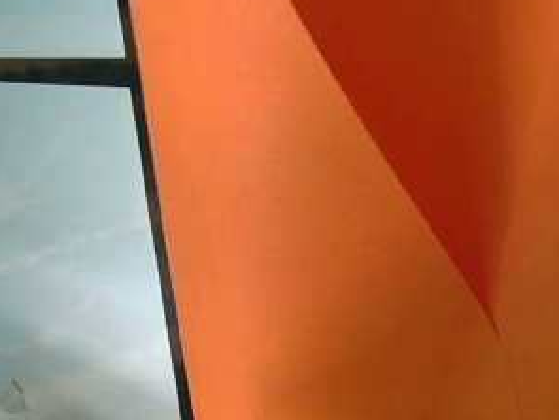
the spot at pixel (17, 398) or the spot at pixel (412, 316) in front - the spot at pixel (412, 316)
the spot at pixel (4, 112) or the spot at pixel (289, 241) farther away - the spot at pixel (4, 112)
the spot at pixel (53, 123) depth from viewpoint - 0.126 meters
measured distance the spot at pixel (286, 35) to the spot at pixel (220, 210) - 0.023 meters
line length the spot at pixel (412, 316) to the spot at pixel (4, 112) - 0.090 meters
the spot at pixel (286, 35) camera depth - 0.077 meters
